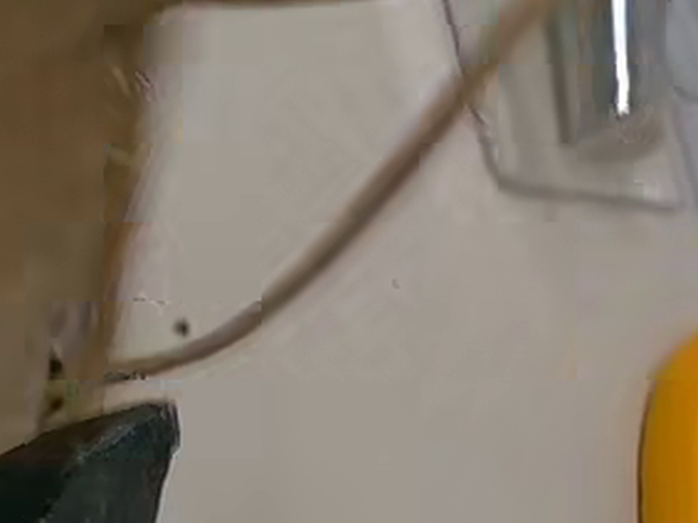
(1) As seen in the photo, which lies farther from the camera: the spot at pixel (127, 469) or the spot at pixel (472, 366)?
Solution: the spot at pixel (472, 366)
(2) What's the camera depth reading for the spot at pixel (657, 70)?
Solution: 49.6cm
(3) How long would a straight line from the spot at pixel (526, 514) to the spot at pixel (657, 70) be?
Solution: 24.2cm
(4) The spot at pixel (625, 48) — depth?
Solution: 48.7cm
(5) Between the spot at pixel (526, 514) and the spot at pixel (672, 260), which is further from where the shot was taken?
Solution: the spot at pixel (672, 260)
